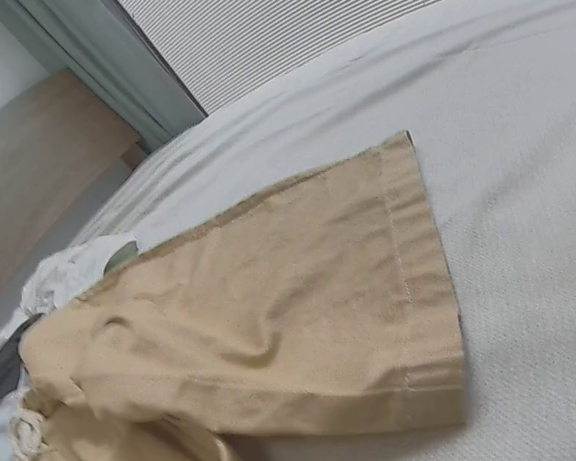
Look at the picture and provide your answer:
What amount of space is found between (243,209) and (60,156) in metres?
1.114

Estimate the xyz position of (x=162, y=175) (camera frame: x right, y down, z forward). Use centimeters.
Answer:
(-28.7, -13.3, 89.6)

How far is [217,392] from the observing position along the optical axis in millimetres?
133

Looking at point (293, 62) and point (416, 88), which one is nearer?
point (416, 88)

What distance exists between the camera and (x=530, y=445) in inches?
3.25

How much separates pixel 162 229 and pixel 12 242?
757 millimetres

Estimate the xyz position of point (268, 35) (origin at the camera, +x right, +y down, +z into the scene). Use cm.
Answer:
(-7.2, -62.2, 122.2)

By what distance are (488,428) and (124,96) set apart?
1518mm

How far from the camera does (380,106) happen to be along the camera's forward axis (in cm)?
38.9

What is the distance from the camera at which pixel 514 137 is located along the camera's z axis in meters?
0.214

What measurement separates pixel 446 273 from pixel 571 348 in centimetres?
6.7

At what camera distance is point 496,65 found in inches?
12.77

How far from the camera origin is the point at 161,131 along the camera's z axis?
1.434m

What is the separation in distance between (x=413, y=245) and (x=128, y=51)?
1.370 metres

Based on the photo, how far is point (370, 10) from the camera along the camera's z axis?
1.087 m

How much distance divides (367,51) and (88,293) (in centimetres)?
60.4

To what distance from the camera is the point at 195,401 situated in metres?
0.131

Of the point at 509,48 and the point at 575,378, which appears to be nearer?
the point at 575,378

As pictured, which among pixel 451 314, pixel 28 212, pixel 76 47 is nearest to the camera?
pixel 451 314

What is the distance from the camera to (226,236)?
35.1 cm

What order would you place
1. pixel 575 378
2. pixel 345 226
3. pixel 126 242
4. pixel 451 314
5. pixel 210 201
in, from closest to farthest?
pixel 575 378 → pixel 451 314 → pixel 345 226 → pixel 210 201 → pixel 126 242

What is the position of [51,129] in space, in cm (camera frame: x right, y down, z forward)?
(-77.5, -36.9, 121.3)

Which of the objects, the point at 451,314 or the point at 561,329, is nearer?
the point at 561,329
